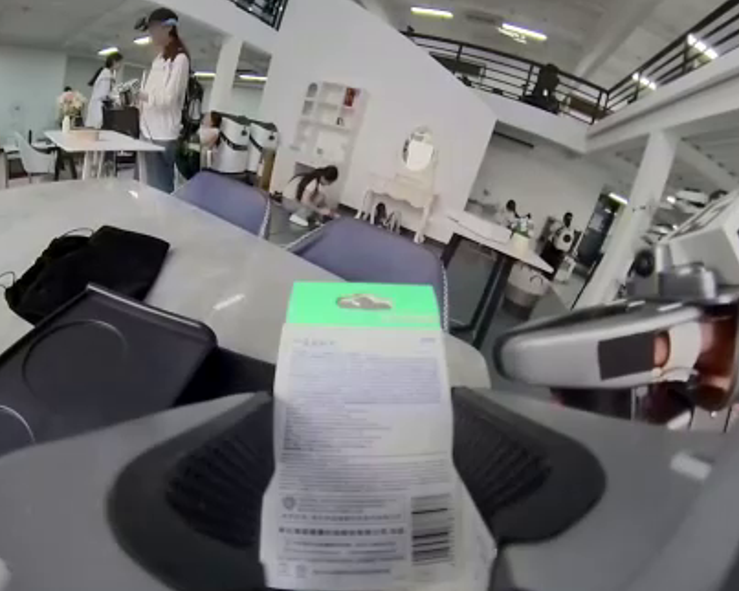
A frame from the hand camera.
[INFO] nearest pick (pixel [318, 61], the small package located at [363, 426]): The small package located at [363, 426].
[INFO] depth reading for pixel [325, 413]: 0.1 metres.
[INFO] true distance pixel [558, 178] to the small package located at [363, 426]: 5.5 metres.
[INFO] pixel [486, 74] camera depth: 3.6 metres.
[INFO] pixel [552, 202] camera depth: 4.2 metres.
